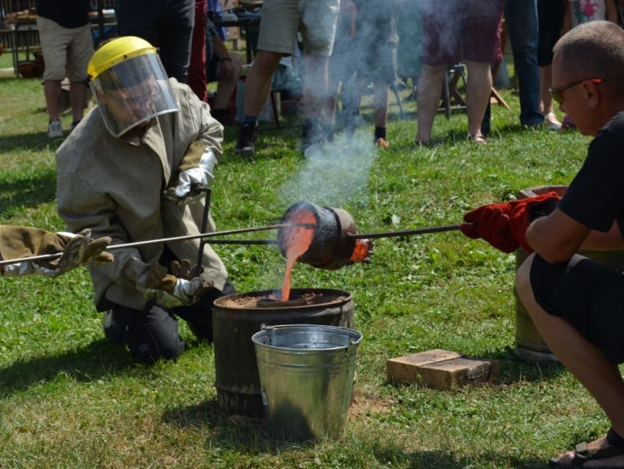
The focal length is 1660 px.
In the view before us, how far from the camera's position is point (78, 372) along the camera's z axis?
7914 millimetres

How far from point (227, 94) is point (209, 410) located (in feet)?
36.8

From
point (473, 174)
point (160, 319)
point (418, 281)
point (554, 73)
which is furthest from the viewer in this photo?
point (473, 174)

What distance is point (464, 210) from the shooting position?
11013mm

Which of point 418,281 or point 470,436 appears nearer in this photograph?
point 470,436

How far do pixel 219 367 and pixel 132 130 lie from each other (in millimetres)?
1444

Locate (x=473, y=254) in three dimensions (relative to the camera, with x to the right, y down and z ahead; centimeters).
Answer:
(98, 12, 1014)

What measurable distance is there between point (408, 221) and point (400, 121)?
595 cm

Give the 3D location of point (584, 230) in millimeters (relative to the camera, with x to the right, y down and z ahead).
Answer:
(822, -11, 5003)

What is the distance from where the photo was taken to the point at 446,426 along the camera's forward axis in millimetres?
6262

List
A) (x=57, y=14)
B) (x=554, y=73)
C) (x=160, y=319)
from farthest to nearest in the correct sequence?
(x=57, y=14)
(x=160, y=319)
(x=554, y=73)

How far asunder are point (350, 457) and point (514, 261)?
4410mm

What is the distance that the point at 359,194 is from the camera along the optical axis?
38.1 feet

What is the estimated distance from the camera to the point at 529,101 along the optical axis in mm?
14528

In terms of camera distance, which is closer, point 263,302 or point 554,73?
point 554,73

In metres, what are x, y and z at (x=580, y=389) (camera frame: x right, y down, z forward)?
(1.11, 0.64, 6.82)

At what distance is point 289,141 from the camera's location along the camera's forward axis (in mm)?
14784

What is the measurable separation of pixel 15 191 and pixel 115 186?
219 inches

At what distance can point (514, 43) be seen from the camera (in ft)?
47.7

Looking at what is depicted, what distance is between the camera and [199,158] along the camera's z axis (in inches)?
314

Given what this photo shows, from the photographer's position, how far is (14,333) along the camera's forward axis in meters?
9.28

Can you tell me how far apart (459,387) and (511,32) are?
7985 millimetres

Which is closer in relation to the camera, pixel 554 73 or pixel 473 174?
pixel 554 73
